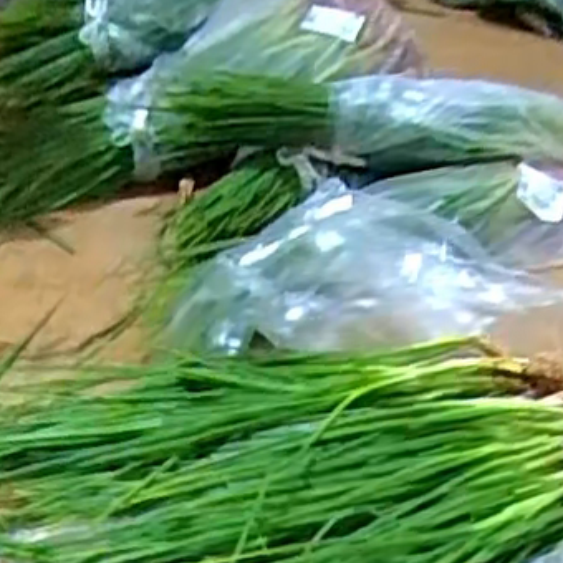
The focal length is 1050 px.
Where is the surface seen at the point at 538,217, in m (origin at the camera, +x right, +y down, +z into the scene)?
(0.280, -0.068, 1.158)

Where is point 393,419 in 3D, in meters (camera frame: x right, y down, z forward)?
(0.085, 0.105, 0.792)

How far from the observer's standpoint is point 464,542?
70.8cm

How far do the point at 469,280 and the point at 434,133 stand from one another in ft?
1.05

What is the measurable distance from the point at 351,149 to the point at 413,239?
11.91 inches

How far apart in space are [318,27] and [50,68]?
357 mm

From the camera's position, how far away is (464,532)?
715 millimetres

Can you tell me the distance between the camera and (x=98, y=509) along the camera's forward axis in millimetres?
731

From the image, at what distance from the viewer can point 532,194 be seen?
1163 millimetres

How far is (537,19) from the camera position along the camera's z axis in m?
1.90

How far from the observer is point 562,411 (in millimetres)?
837

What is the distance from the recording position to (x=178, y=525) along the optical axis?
27.47 inches

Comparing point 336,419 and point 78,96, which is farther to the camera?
point 78,96

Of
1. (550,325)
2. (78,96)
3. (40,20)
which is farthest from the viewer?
(40,20)

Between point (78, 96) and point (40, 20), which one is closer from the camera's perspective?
point (78, 96)

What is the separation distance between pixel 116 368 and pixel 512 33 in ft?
4.31

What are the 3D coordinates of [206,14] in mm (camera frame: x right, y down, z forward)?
(-100, -352, 1427)

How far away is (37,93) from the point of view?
136.7 cm

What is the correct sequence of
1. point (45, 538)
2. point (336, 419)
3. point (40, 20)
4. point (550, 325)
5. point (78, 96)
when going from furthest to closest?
point (40, 20) → point (78, 96) → point (550, 325) → point (336, 419) → point (45, 538)

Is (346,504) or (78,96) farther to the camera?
(78,96)

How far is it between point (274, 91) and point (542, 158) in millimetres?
315

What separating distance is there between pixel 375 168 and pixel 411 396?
1.332ft

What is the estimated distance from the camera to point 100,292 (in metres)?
1.07
